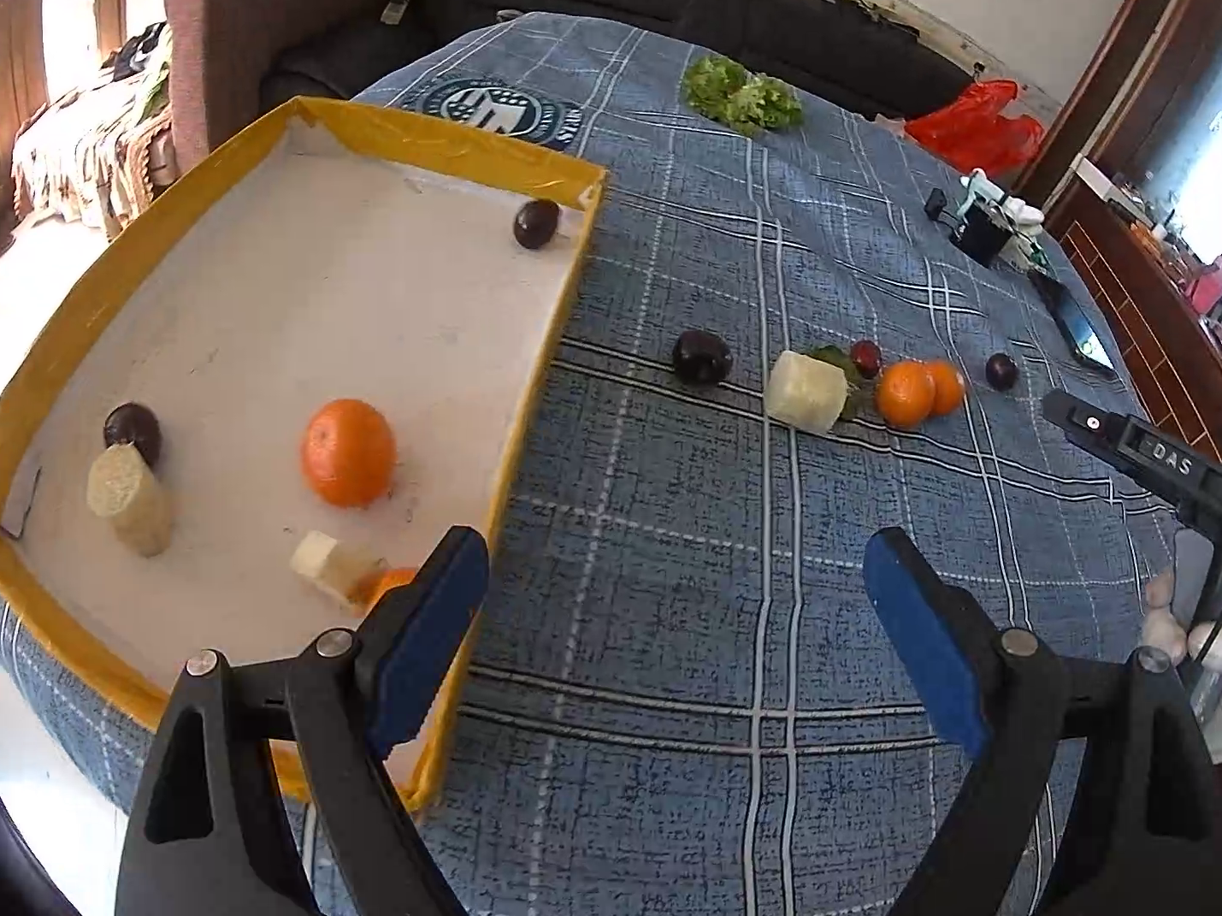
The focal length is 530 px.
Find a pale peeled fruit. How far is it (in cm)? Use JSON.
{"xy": [805, 392], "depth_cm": 24.0}
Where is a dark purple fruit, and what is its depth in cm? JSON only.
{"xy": [701, 357], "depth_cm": 24.5}
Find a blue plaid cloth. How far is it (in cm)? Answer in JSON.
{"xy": [691, 723], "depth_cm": 15.6}
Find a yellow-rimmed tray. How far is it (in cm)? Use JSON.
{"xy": [339, 252], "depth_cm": 22.7}
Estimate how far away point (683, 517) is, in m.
0.211
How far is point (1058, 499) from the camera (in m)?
0.297
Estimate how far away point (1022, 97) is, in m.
1.389
